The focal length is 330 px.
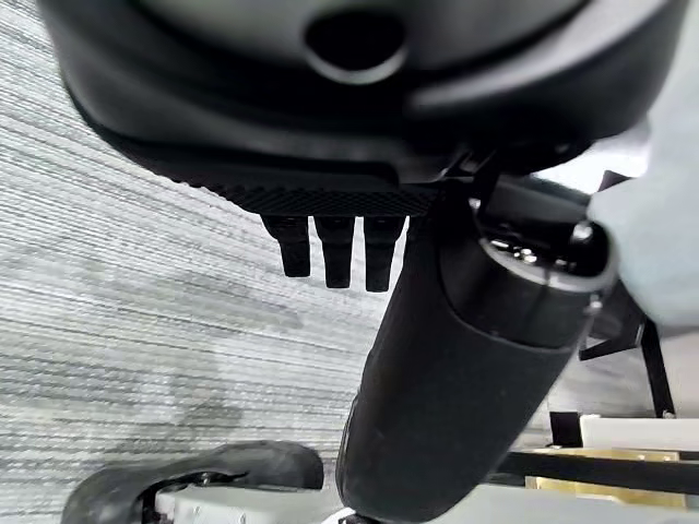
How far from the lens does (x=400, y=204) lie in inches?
2.80

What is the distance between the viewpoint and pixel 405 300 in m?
0.06

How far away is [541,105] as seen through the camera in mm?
44

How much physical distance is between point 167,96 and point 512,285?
54 millimetres

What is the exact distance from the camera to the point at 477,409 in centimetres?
6.0

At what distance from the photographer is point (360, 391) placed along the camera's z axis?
79 mm

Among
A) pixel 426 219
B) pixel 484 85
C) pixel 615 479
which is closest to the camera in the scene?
pixel 484 85

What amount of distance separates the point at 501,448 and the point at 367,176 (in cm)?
5.8

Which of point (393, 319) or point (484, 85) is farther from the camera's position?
point (393, 319)

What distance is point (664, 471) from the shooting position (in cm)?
25.9

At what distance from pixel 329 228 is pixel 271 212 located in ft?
0.18

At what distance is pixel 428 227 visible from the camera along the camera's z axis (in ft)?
0.20

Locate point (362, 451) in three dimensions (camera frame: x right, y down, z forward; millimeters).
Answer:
(-1, 42, 78)

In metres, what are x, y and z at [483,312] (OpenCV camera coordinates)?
(0.018, 0.006, 0.051)

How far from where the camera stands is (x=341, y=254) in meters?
0.16

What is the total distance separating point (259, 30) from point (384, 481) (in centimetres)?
8.8

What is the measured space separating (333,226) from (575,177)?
88mm

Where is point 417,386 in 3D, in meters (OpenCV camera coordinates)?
(0.010, 0.021, 0.062)

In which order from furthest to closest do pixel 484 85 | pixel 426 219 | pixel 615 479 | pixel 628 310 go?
pixel 628 310 > pixel 615 479 > pixel 426 219 > pixel 484 85

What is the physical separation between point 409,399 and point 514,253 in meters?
0.03

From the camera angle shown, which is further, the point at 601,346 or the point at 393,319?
the point at 601,346

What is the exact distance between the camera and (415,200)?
0.07m

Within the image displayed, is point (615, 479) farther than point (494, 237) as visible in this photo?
Yes
